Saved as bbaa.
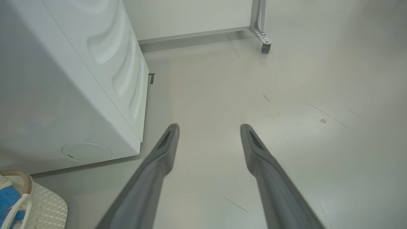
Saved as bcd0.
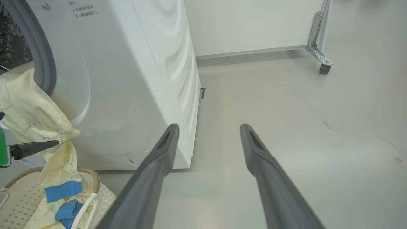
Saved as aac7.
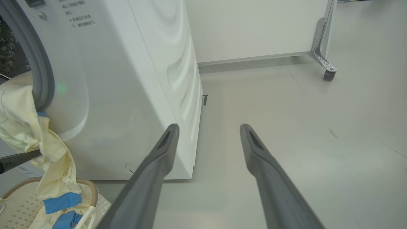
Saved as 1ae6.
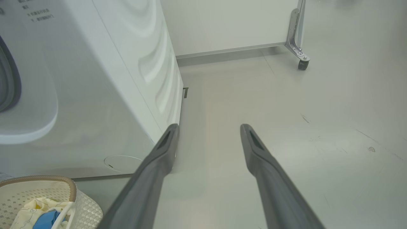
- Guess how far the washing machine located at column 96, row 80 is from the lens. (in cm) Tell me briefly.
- Roughly 20.5 centimetres from the viewpoint.
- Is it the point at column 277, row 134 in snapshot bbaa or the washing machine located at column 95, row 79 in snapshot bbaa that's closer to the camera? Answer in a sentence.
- I'd say the washing machine located at column 95, row 79 in snapshot bbaa.
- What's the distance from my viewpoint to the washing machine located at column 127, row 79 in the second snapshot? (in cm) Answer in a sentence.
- The washing machine located at column 127, row 79 in the second snapshot sits about 21.8 centimetres away.
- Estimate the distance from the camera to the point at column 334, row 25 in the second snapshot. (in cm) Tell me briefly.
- Depth: 105.0 centimetres.
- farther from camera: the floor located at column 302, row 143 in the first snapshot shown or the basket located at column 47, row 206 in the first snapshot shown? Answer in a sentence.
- It would be the floor.
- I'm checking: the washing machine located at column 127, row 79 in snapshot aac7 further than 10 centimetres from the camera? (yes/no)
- yes
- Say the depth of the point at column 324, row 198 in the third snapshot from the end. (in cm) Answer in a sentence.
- It's 34.1 centimetres away.
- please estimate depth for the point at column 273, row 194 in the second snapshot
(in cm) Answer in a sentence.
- It's 6.1 centimetres away.
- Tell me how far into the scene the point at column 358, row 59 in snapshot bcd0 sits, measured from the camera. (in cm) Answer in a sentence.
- Its depth is about 71.1 centimetres.
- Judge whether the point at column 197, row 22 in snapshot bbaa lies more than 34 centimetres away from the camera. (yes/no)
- yes
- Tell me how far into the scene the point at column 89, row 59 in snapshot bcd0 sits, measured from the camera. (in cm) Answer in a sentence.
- That's 19.7 centimetres.
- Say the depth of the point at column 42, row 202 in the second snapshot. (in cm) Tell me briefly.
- Somewhere near 36.4 centimetres.
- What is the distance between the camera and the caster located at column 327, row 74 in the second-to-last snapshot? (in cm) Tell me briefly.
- 64.7 centimetres from the camera.
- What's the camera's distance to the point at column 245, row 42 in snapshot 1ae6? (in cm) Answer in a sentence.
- That's 75.4 centimetres.
